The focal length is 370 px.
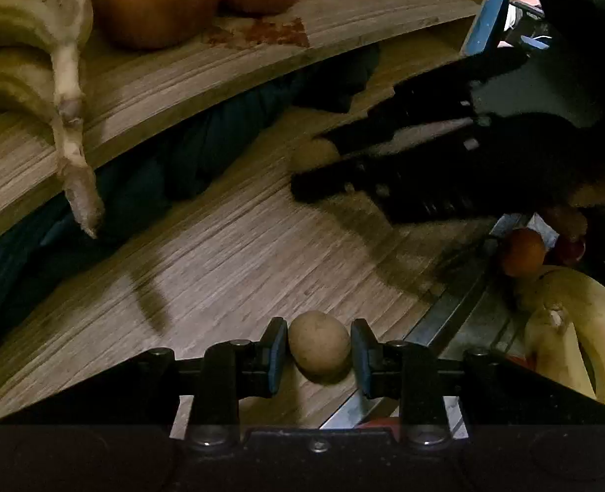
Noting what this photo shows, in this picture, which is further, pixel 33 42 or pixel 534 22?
pixel 534 22

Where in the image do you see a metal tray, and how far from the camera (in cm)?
(444, 309), 17.5 cm

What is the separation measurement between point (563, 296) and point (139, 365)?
0.682ft

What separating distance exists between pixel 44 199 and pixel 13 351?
0.278 ft

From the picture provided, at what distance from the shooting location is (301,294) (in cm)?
18.5

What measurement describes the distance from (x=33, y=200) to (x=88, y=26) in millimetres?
74

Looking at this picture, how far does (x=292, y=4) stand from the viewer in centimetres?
20.3

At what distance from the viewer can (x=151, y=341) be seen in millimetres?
160

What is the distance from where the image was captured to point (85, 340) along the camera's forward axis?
153mm

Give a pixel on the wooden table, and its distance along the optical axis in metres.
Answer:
(236, 255), 0.191 metres

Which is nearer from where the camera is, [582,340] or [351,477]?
[351,477]

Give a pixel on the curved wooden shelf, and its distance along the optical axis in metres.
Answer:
(365,13), 0.231 metres

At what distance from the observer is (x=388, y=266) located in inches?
7.91

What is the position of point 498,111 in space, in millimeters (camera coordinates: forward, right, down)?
(136, 84, -58)

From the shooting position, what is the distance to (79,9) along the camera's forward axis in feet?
0.349

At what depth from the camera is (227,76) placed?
0.546 ft

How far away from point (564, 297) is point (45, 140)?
0.273m

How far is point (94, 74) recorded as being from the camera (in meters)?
0.148

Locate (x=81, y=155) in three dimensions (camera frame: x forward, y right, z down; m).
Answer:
(0.115, -0.081, -0.033)

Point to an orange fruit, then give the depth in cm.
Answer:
(521, 252), 17.7 cm

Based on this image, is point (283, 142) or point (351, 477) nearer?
point (351, 477)

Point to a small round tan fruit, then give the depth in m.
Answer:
[319,342], 0.145 m
